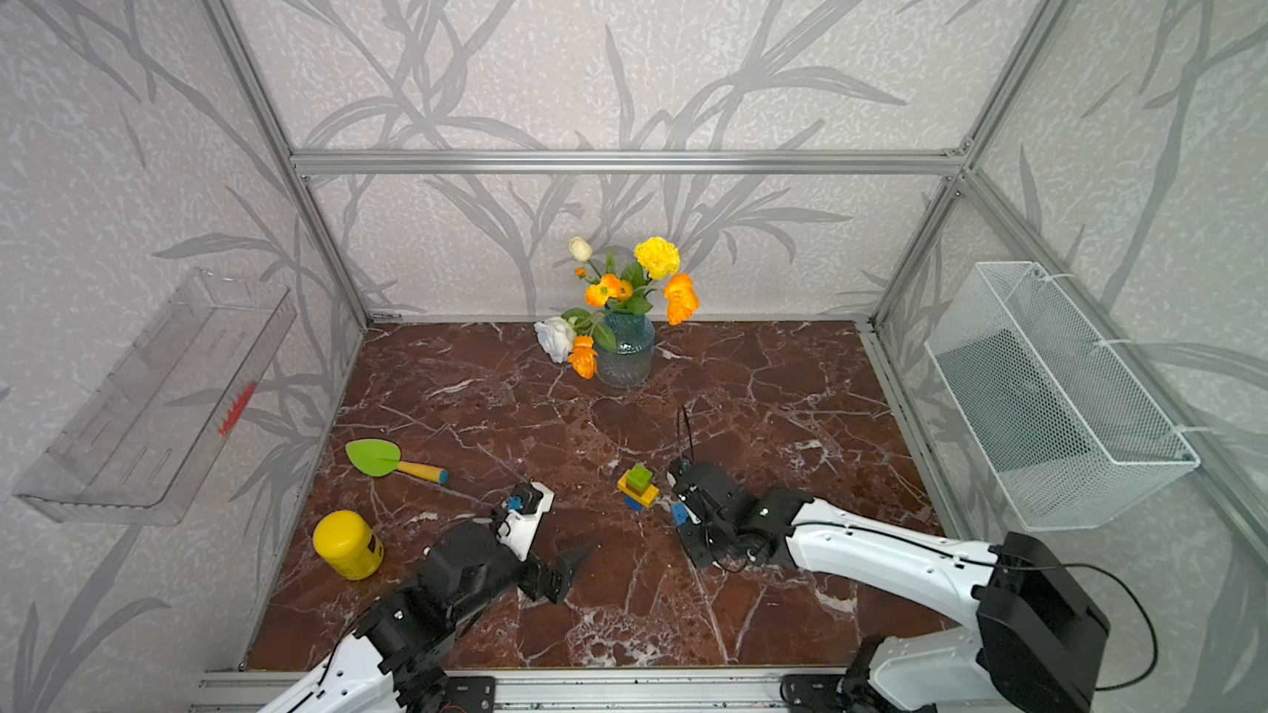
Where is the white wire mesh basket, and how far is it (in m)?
(1080, 462), 0.619 m
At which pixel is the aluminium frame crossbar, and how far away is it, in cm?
(298, 165), 95.0 cm
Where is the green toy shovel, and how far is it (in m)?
(373, 457), 1.004 m
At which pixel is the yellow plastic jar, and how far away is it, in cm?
(344, 539), 79.9 cm
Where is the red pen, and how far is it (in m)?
(235, 411), 0.682 m
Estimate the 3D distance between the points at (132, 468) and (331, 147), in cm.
60.2
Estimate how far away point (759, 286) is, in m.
1.220
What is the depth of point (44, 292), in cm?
55.7
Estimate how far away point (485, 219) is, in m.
1.077
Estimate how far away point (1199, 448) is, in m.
0.587
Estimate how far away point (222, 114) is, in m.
0.820
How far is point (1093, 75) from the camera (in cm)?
74.2
